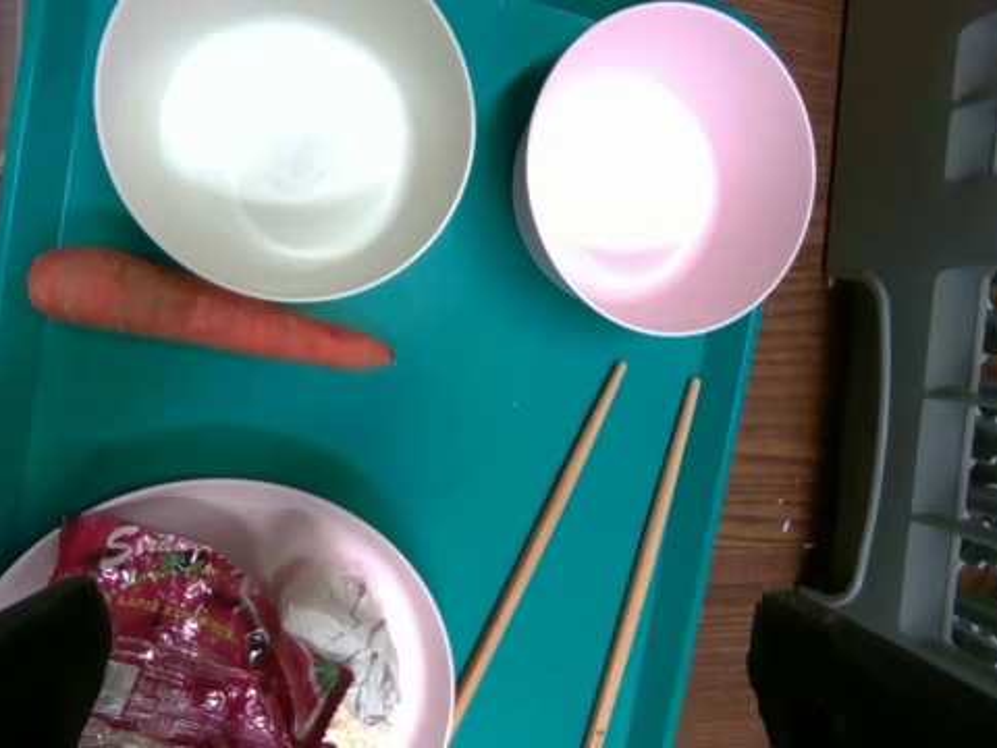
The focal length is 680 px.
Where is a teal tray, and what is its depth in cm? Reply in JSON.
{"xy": [426, 439], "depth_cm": 28.2}
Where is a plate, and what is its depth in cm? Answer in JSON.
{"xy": [266, 522], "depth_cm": 25.8}
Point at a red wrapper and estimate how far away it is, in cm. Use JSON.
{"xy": [214, 684], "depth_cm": 24.5}
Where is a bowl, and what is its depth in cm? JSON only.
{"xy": [289, 111], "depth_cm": 24.8}
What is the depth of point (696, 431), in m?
0.308
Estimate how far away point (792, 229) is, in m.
0.261
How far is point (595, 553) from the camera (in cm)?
30.5
